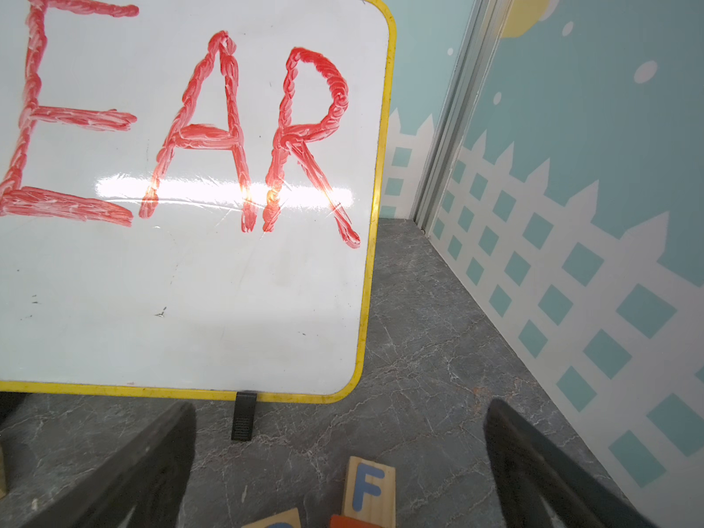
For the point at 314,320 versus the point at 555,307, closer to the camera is the point at 314,320.
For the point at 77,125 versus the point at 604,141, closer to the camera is the point at 77,125.
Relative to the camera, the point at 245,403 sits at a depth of 0.190 m.
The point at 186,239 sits 0.190 m from the camera.
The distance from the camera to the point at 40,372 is 0.172 m.
